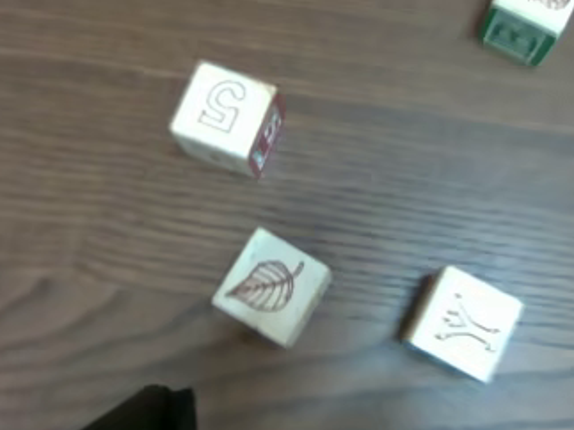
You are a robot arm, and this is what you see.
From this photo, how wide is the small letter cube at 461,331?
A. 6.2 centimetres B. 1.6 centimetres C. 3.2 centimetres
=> C. 3.2 centimetres
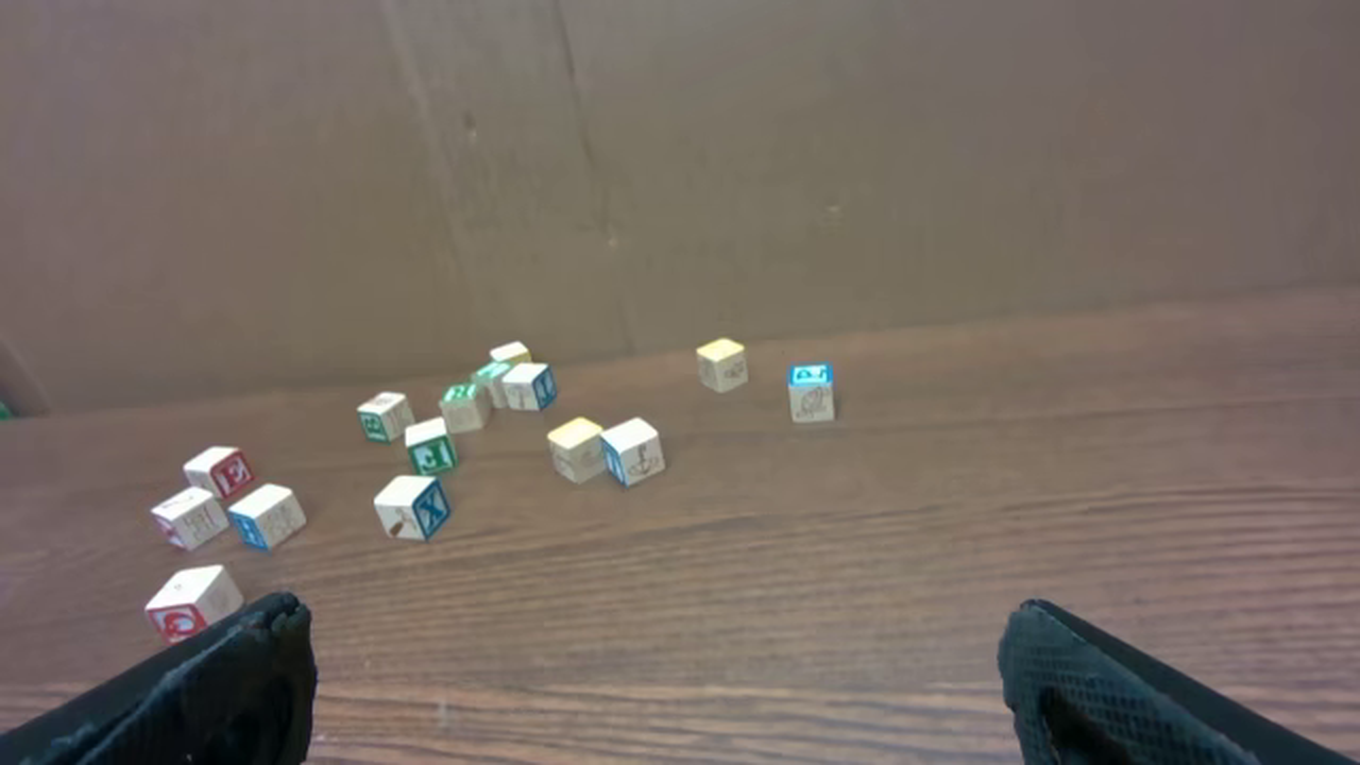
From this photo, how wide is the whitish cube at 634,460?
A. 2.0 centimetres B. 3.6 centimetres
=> B. 3.6 centimetres
